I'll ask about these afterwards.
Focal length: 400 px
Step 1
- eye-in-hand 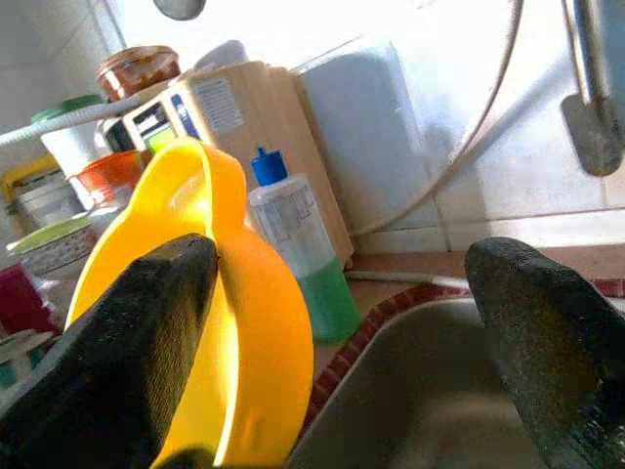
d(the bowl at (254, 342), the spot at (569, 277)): 2.8 in.
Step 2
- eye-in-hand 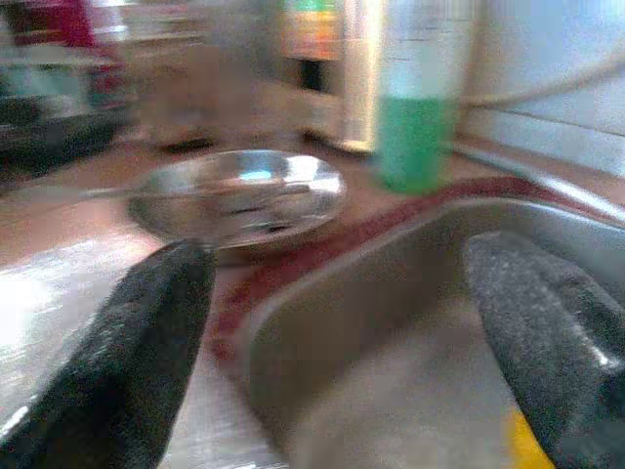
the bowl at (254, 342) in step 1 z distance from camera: 4.0 in.
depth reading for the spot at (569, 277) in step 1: 2.8 in.
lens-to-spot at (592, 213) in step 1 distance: 14.6 in.
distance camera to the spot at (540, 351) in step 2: 2.8 in.
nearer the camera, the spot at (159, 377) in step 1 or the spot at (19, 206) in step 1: The spot at (159, 377) in step 1.
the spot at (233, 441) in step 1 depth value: 3.6 in.
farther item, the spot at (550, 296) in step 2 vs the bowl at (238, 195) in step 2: The bowl at (238, 195) in step 2.
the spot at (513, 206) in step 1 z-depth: 16.1 in.
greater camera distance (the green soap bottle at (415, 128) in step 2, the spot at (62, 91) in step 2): The spot at (62, 91) in step 2.
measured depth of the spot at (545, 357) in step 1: 2.7 in.
